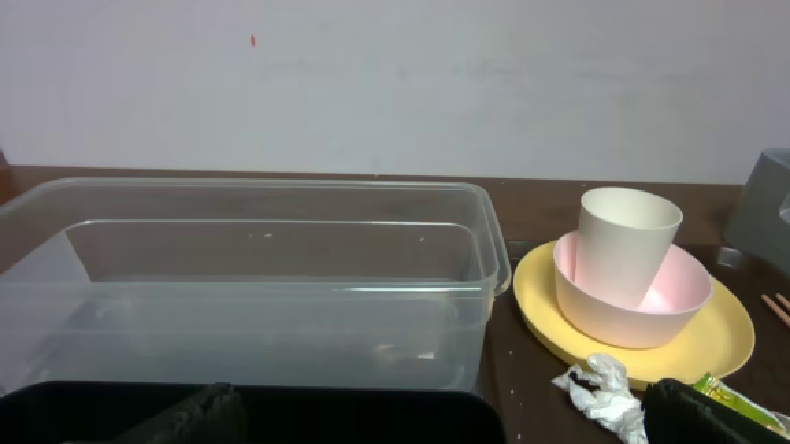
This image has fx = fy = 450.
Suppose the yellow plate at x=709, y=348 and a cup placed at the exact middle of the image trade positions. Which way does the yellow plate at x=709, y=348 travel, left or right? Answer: left
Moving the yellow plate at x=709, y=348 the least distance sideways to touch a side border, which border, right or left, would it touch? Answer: right
